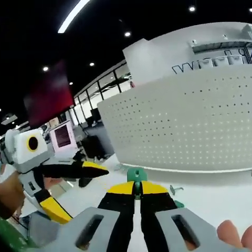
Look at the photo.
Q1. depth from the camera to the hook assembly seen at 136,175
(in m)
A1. 0.125 m.

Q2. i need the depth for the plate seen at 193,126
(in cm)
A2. 30.7 cm.

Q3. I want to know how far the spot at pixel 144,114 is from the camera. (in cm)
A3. 40.7 cm.

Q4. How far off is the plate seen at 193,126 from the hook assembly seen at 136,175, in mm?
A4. 279 mm.

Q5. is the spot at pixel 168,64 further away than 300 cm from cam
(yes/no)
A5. No.

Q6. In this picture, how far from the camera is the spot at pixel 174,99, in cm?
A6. 31.7 cm.

